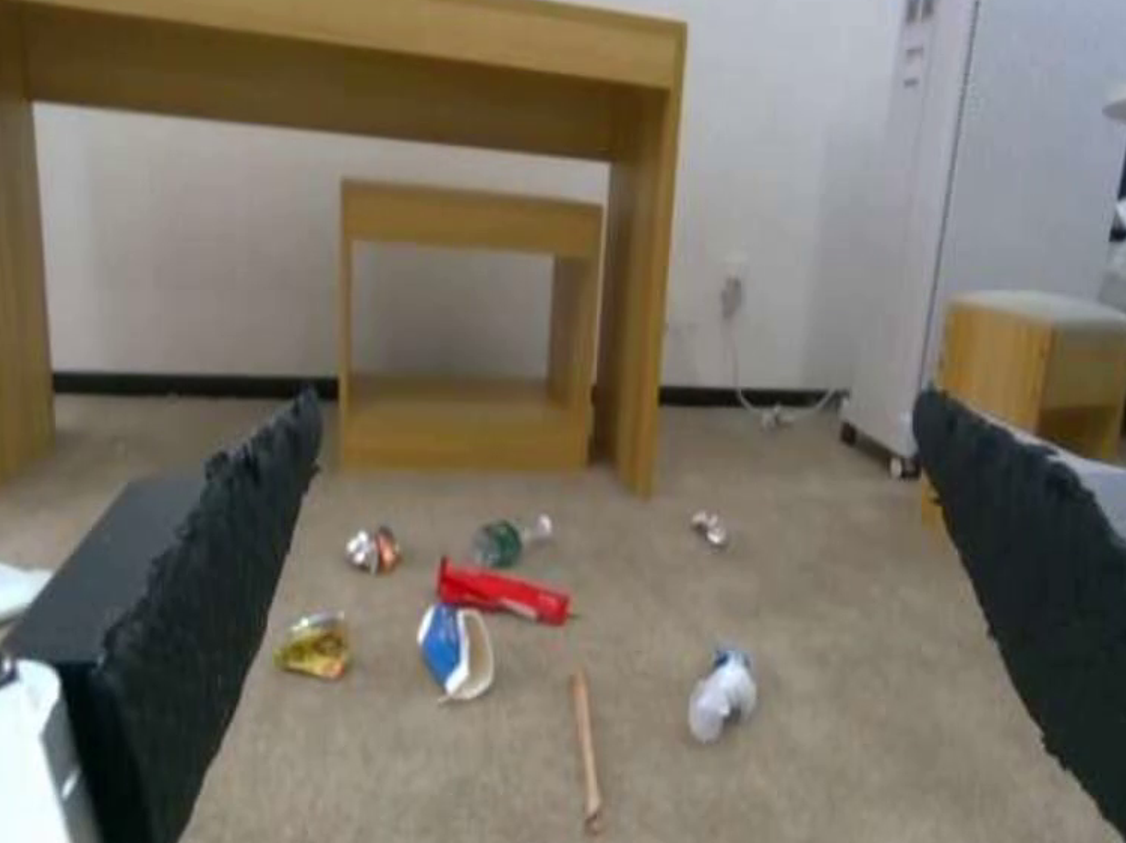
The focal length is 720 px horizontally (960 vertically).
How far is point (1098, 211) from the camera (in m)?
1.817
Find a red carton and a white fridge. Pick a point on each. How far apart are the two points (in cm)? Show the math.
Red carton: pixel (502, 591), depth ≈ 113.4 cm
White fridge: pixel (997, 167), depth ≈ 174.1 cm
Offset across the image ≈ 133.8 cm
Depth offset = 174.1 - 113.4 = 60.7 cm
Straight-line distance = sqrt(offset across the image^2 + depth offset^2) = sqrt(133.8^2 + 60.7^2) = 146.9 cm
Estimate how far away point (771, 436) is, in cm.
210.1
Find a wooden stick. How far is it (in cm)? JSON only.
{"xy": [584, 744], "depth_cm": 88.1}
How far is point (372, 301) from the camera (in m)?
1.977
